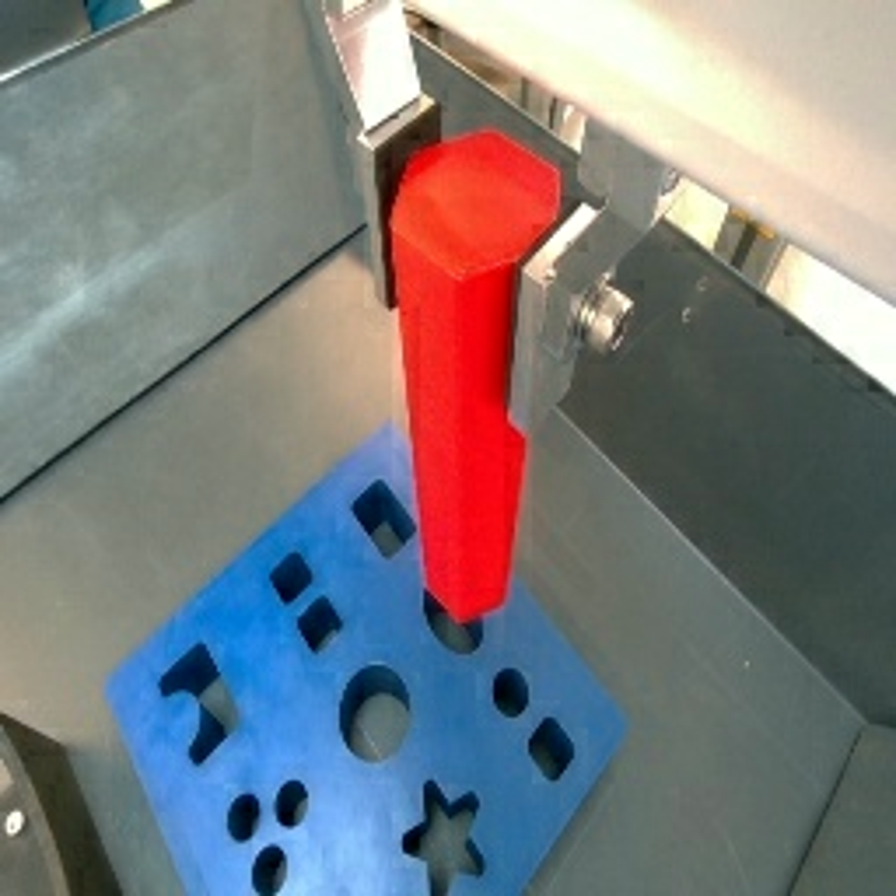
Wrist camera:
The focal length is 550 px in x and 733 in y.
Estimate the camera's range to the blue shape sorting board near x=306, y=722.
33.0 centimetres
